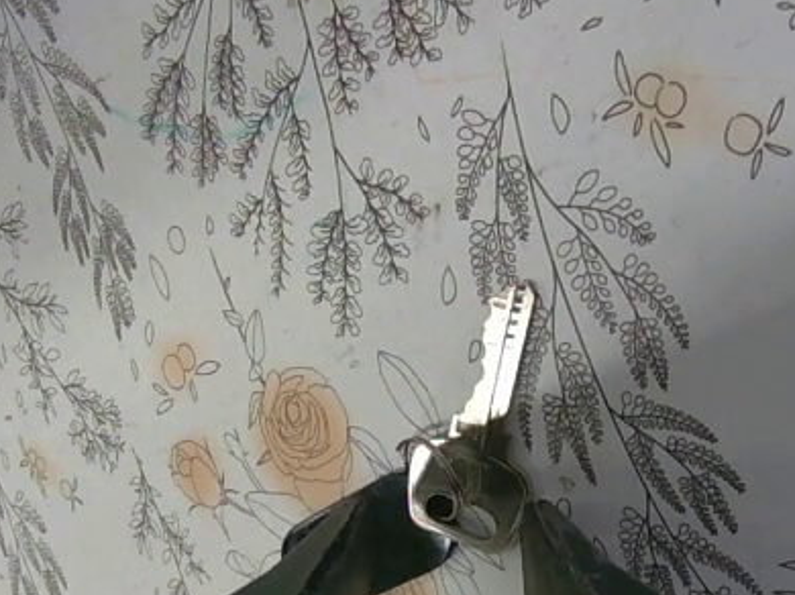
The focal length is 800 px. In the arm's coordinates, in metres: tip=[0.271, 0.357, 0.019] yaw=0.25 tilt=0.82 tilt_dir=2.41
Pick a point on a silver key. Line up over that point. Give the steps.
Silver key: at (488, 418)
Spot straight below the gripper: (447, 516)
Offset right in the picture ≈ 0.003 m
Offset up in the picture ≈ 0.017 m
Picture right, in the arm's axes = (cos(yaw), sin(yaw)) = (cos(0.25), sin(0.25)) = (0.969, 0.247)
Picture up, in the arm's axes = (-sin(yaw), cos(yaw)) = (-0.247, 0.969)
Move = offset right * picture right + offset up * picture up = 0.003 * (0.969, 0.247) + 0.017 * (-0.247, 0.969) = (-0.001, 0.017) m
Target = tip + move = (0.271, 0.357) + (-0.001, 0.017) = (0.270, 0.374) m
Length of the move = sqrt((-0.001)^2 + 0.017^2) = 0.017 m
Lined up before moving (within 0.02 m)? 0.017 < 0.02, so yes
